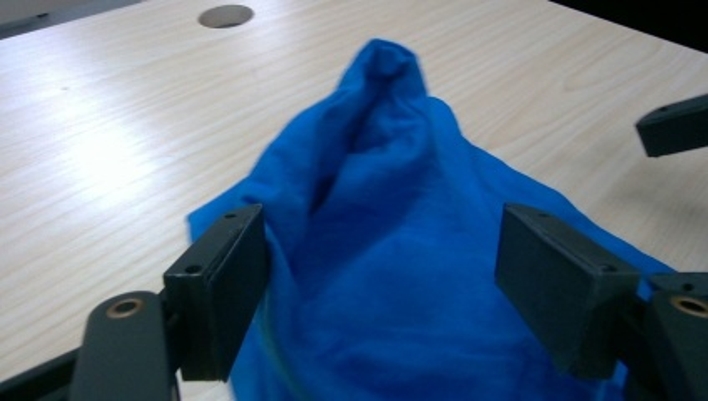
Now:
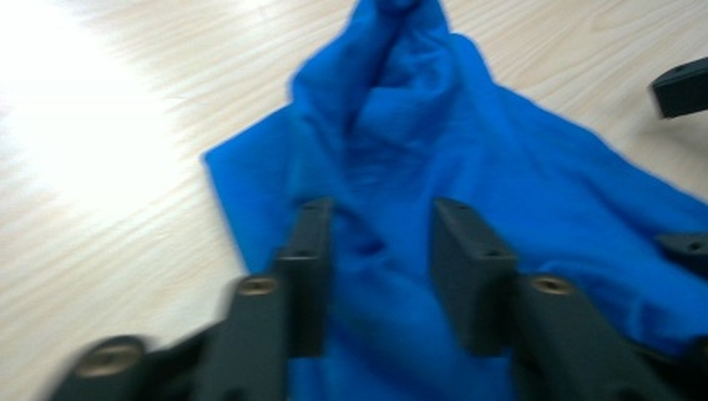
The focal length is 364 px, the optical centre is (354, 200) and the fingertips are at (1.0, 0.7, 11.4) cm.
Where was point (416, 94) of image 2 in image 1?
[390, 157]
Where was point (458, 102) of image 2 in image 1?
[430, 164]
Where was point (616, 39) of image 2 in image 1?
[586, 99]
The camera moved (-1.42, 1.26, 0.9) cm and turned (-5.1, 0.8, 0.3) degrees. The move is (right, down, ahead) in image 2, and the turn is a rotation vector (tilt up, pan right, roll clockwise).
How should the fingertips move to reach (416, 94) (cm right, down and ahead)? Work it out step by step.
Match in image 1: (390, 157)
Lens distortion: small
Without the rotation = (390, 157) rotated by (5.1, -0.8, -0.3) degrees = (385, 124)
Disparity in x = 385 - 416 = -31 px
Pixels from centre = 385 - 354 = 31 px
Depth = (focal length * move right - pixels from centre * move ahead) / disparity = (364 * (-1.42) - 31 * 0.9) / (-31) = (-516.88 - 27.9) / (-31) = -544.78 / (-31) = 17.6 cm
Right of the camera = (x - centre x) * depth / focal length = (416 - 354) * 17.6 / 364 = 3.0 cm
Down from the camera = (y - centre y) * depth / focal length = (94 - 200) * 17.6 / 364 = -5.1 cm
Offset = (right, down, depth) - fingertips = (3.0, -5.1, 17.6) - (1.0, 0.7, 11.4) = (2.0, -5.8, 6.2) cm
Would closing now pinch that exact spot? no
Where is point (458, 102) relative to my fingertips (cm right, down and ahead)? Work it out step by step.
Match in image 1: (430, 164)
Lens distortion: small
Without the rotation = (430, 164) rotated by (5.1, -0.8, -0.3) degrees = (425, 131)
Disparity in x = 425 - 458 = -33 px
Pixels from centre = 425 - 354 = 71 px
Depth = (focal length * move right - pixels from centre * move ahead) / disparity = (364 * (-1.42) - 71 * 0.9) / (-33) = (-516.88 - 63.9) / (-33) = -580.78 / (-33) = 17.6 cm
Right of the camera = (x - centre x) * depth / focal length = (458 - 354) * 17.6 / 364 = 5.0 cm
Down from the camera = (y - centre y) * depth / focal length = (102 - 200) * 17.6 / 364 = -4.7 cm
Offset = (right, down, depth) - fingertips = (5.0, -4.7, 17.6) - (1.0, 0.7, 11.4) = (4.0, -5.4, 6.2) cm
Would closing now pinch that exact spot? no
